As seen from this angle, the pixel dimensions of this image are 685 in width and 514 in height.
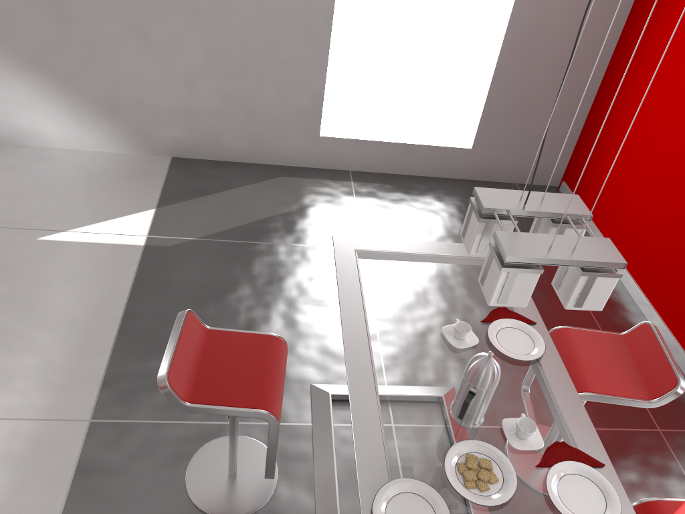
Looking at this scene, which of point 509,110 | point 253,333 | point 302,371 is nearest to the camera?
point 253,333

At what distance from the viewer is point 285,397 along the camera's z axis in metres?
3.11

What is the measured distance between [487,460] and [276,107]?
3557mm

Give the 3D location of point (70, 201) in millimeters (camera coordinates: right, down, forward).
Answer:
(-1936, -398, 4224)

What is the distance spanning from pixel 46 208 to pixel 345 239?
2.60 m

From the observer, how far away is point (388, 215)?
4.61m

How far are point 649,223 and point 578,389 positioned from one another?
2143 mm

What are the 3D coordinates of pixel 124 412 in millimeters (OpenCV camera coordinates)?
(-1068, 763, 2909)

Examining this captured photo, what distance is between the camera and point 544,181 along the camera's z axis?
5309 mm

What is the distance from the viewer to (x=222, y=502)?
2598mm

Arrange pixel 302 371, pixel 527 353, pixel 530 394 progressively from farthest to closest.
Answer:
pixel 302 371
pixel 527 353
pixel 530 394

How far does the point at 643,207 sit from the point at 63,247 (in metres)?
3.92

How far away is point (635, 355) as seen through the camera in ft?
8.53

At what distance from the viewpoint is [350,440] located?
116 inches

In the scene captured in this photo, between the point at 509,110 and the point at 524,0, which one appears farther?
the point at 509,110

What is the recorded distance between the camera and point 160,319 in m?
3.43

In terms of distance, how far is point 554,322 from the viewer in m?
3.86

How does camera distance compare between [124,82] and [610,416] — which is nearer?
[610,416]

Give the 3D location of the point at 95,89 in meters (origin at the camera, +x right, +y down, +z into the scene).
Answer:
(-1.87, -1.27, 4.49)

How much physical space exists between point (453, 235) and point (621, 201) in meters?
1.25

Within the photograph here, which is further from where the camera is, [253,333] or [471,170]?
[471,170]

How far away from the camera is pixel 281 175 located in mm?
4878

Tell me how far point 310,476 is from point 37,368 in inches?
59.6
